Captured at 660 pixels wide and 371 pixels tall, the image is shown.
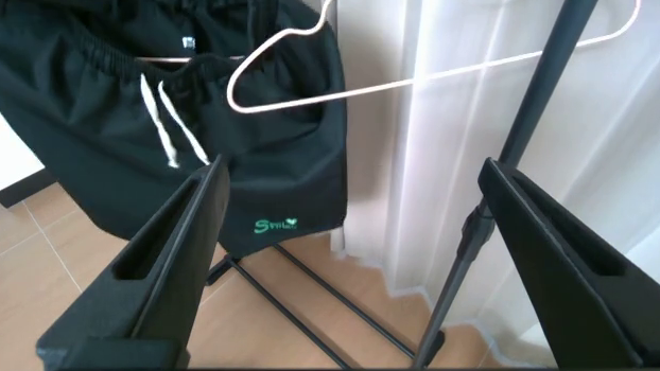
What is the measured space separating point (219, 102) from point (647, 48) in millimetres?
603

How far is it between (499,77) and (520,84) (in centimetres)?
5.3

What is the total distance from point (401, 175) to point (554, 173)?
1.131 ft

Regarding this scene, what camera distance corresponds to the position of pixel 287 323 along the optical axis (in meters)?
1.234

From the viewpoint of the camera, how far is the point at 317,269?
138.6cm

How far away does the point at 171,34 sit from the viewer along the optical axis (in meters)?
0.457

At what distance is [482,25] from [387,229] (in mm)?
715

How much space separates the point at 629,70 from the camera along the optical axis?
0.495 meters

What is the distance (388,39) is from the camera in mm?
753

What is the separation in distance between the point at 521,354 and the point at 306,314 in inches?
28.46

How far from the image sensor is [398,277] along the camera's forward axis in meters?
1.241

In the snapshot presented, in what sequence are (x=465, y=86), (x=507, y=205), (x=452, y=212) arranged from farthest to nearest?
1. (x=452, y=212)
2. (x=465, y=86)
3. (x=507, y=205)

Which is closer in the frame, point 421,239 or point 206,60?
point 206,60

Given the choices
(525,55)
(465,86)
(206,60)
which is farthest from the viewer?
(465,86)

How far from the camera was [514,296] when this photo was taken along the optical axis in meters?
0.973

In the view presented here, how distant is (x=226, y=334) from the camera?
120.3cm

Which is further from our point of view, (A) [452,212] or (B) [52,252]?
(B) [52,252]

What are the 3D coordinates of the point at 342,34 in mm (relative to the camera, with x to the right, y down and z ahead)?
(26, -332, 751)

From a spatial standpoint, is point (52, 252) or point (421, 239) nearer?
point (421, 239)

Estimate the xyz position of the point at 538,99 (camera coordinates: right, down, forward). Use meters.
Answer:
(0.197, -0.082, 0.320)

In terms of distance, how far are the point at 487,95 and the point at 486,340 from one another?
89.6 cm

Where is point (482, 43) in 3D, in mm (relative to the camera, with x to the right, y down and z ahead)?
(282, -263, 632)

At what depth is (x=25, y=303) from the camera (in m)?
1.256
